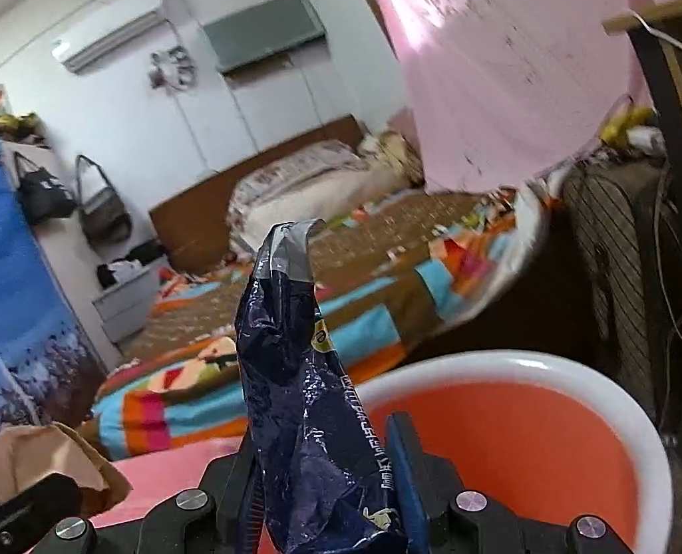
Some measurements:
How far apart, point to point, are the orange bucket at (527, 439) and the spot at pixel (522, 385)? Not visible? Then just say "unknown".
Answer:
The orange bucket at (527, 439) and the spot at pixel (522, 385) sit about 0.04 metres from each other.
Determine the distance from the spot at pixel (294, 101) to the blue wrapper at (321, 459). Not visible? Then just say "unknown".
Answer:
In the real scene, the spot at pixel (294, 101) and the blue wrapper at (321, 459) are separated by 2.70 metres, point to point.
In this picture, how far from the camera is the spot at pixel (430, 171)?
Answer:
The distance between the lens and the spot at pixel (430, 171) is 1.69 metres.
How much further from the lens than the spot at pixel (13, 249) is the spot at pixel (123, 62)?
Answer:
The spot at pixel (123, 62) is farther from the camera than the spot at pixel (13, 249) by 0.85 metres.
